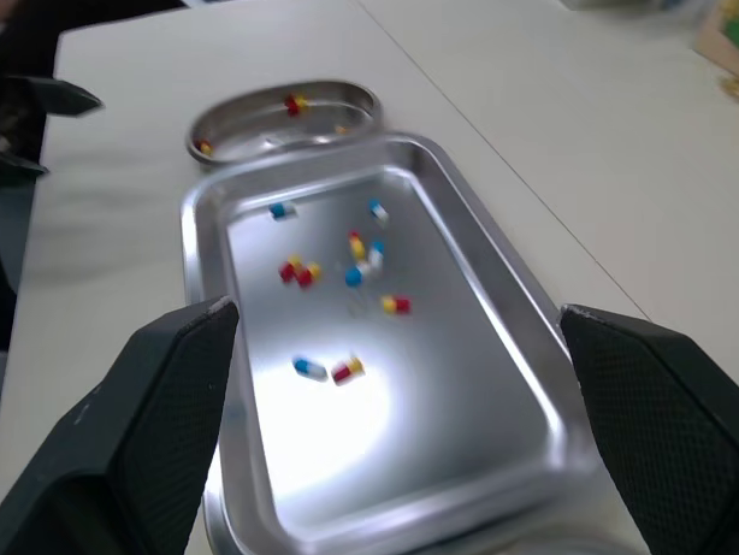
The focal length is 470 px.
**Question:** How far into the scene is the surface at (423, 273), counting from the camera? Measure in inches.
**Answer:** Seen from the camera, the surface at (423, 273) lies at a depth of 13 in.

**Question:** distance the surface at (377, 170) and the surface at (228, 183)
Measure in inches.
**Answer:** The actual distance between the surface at (377, 170) and the surface at (228, 183) is close to 5 in.

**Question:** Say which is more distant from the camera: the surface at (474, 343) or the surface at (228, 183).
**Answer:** Of the pair the surface at (474, 343) and the surface at (228, 183), the one farther out is the surface at (228, 183).

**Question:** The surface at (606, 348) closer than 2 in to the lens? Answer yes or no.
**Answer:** no

